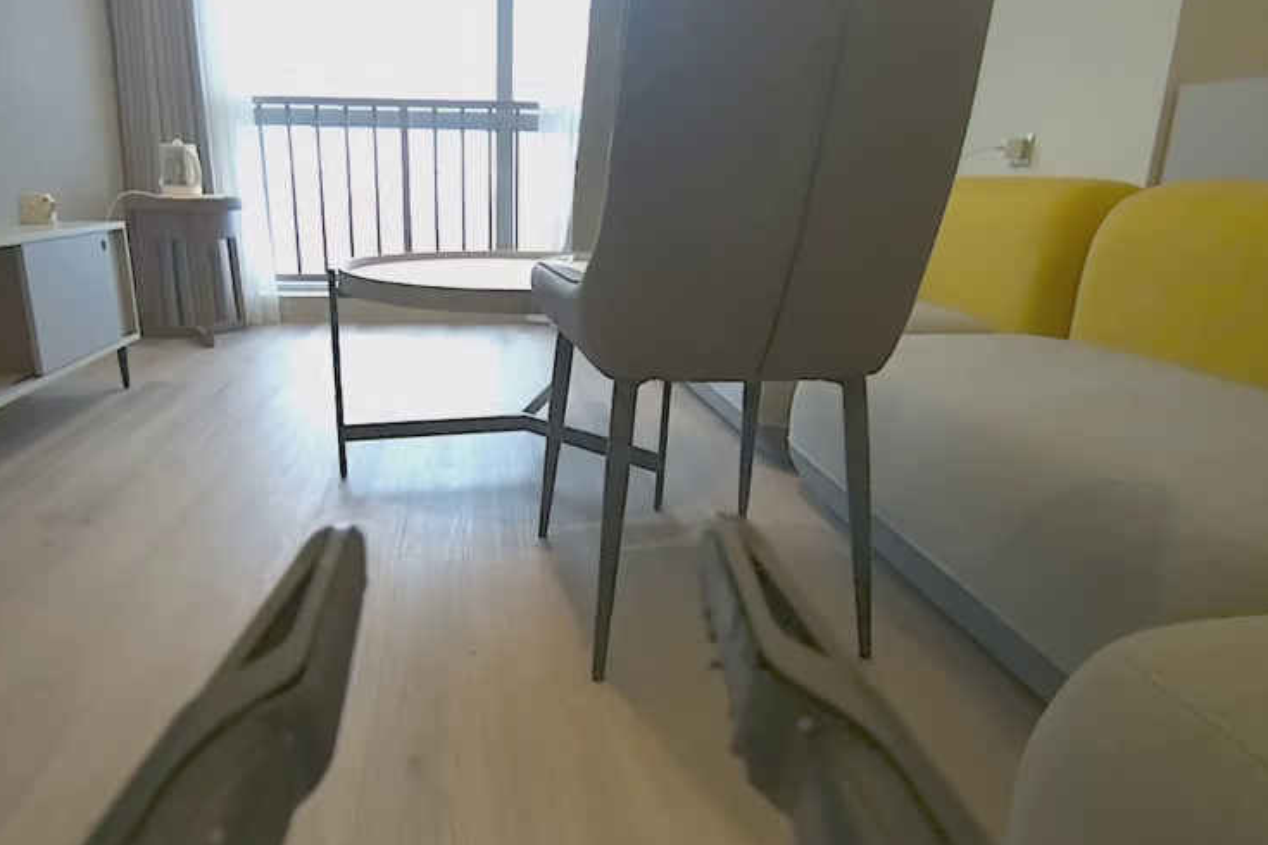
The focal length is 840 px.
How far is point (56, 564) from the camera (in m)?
1.47
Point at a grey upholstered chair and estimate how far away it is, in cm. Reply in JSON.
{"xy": [785, 102], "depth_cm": 90.2}
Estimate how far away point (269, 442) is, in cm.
218.0
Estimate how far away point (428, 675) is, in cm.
115.8
